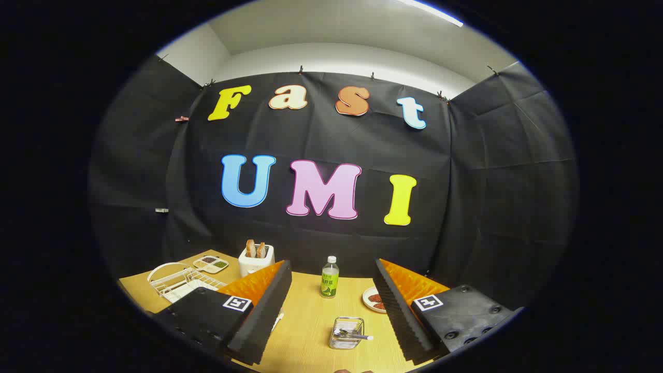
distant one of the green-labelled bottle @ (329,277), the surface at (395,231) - The surface at (395,231)
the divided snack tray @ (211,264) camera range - 22 in
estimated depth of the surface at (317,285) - 24 in
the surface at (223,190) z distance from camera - 30 in
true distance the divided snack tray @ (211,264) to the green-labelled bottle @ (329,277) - 22 in
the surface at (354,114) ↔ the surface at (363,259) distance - 35 in
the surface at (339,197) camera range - 31 in
